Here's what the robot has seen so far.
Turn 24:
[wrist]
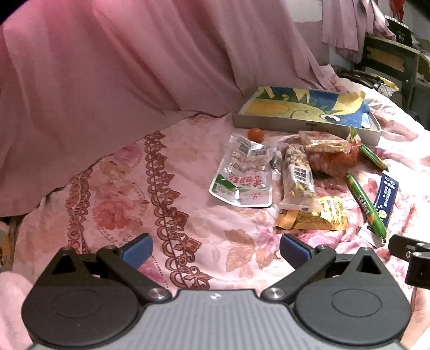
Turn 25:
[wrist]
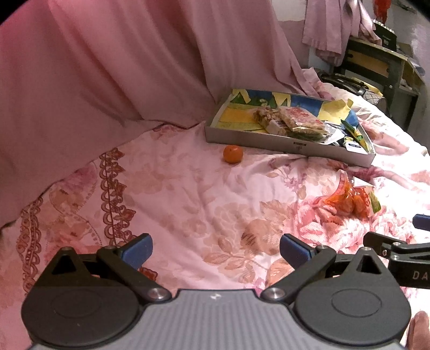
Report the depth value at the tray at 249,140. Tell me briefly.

0.362 metres from the camera.

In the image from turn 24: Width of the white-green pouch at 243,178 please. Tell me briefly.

Probably around 0.089 metres.

